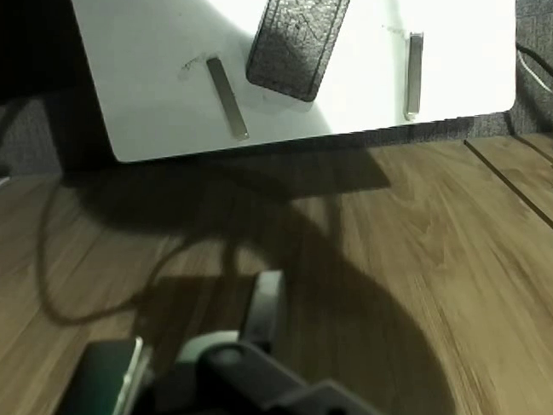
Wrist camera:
the spot at (485, 171) compared to the eraser at pixel (313, 6), nearer ... eraser at pixel (313, 6)
closest between the table at pixel (141, 66) and the spot at (128, 290) ... table at pixel (141, 66)
the spot at (521, 146) / the table at pixel (141, 66) distance (cm) ... 88
range the spot at (475, 213) to the eraser at pixel (313, 6) (cm) ... 51
